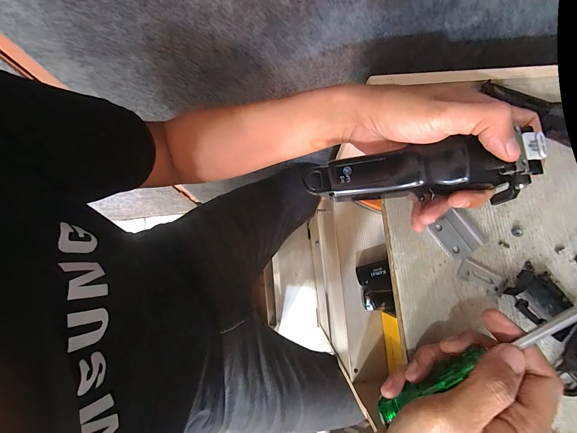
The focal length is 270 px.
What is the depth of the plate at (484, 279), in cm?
24.1
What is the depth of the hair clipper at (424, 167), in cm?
21.9
